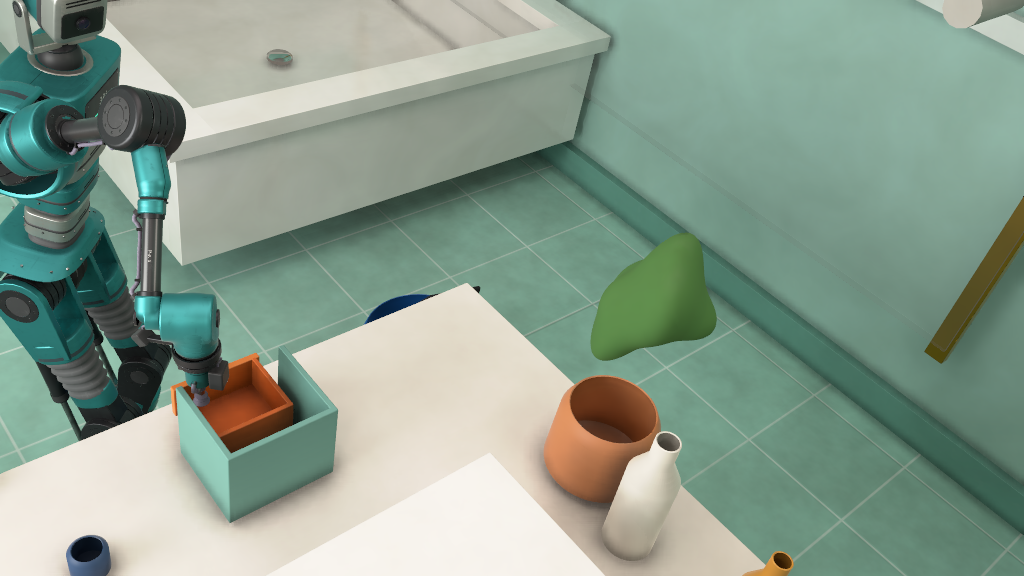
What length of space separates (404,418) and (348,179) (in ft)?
5.347

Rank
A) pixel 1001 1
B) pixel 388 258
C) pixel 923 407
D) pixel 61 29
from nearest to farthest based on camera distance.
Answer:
1. pixel 61 29
2. pixel 1001 1
3. pixel 923 407
4. pixel 388 258

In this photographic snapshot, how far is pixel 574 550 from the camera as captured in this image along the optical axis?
1309 millimetres

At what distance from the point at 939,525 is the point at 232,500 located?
227.9 cm

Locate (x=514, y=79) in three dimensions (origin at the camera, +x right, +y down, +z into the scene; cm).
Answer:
(0.9, -73.5, 336.5)

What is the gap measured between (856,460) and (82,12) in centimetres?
251.5

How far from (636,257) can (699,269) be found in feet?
7.465

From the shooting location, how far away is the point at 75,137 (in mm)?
1423

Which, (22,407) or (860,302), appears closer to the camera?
(22,407)

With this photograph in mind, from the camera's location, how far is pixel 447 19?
4059 millimetres

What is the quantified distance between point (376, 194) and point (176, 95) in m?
0.758

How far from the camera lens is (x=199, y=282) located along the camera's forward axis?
3093 millimetres

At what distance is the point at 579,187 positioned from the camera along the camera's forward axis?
3.897 metres

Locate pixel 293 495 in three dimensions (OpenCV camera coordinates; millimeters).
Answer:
(-339, 322, 1480)

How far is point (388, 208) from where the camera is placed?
3.566 metres

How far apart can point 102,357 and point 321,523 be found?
1030 millimetres

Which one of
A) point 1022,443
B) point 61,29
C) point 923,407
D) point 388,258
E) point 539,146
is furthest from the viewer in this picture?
point 539,146

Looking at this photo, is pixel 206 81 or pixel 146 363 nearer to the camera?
pixel 146 363

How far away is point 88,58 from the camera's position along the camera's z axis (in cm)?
164.8

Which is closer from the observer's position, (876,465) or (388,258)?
(876,465)

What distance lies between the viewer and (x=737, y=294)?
3.446 metres

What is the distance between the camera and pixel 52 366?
6.337ft

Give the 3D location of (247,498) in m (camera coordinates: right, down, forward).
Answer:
(-0.392, 0.312, 1.413)
